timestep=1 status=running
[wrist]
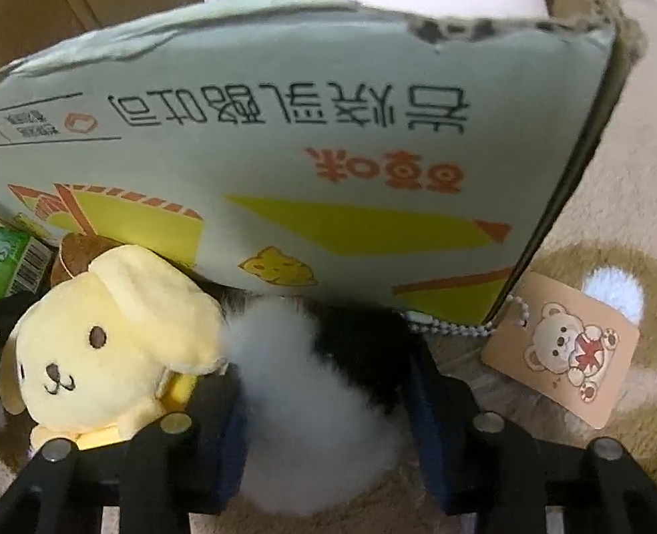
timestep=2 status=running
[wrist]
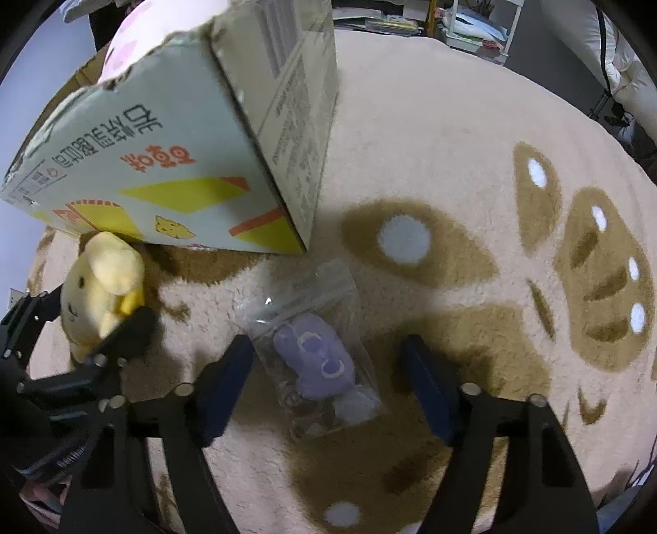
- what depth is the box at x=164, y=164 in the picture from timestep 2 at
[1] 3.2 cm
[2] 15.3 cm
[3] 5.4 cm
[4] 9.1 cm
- 3
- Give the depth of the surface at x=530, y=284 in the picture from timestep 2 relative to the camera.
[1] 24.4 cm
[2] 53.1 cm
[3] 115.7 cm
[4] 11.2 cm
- 4
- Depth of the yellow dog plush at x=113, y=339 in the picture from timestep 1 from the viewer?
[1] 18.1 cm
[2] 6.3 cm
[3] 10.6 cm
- 3
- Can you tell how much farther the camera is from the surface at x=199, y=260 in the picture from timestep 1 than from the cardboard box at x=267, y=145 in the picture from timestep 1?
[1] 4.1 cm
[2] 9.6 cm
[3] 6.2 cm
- 3
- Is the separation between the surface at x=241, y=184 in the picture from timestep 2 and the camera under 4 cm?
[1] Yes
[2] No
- 2
